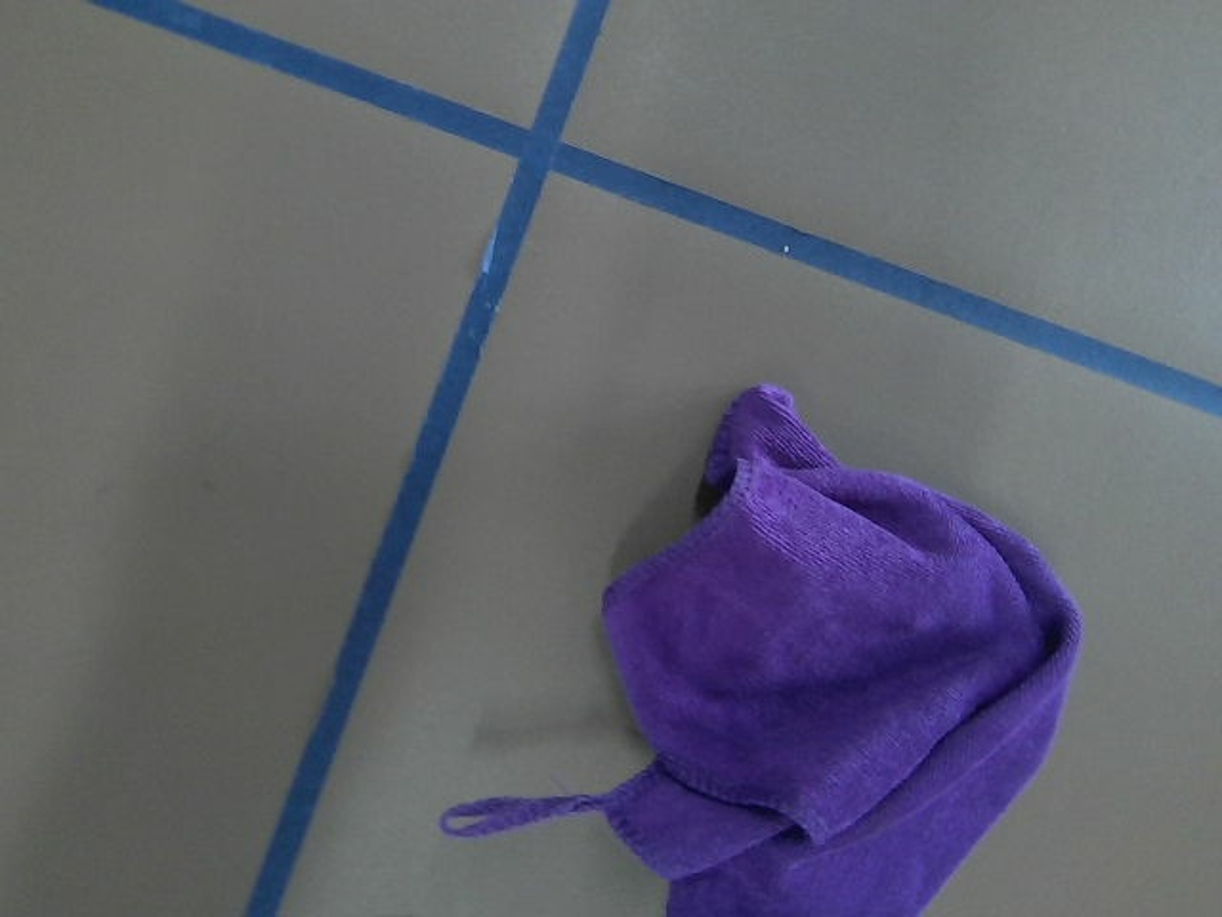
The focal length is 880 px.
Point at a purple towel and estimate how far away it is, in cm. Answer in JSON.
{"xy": [846, 654], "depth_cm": 27.8}
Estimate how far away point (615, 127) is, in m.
0.292
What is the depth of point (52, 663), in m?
0.283
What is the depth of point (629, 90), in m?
0.293
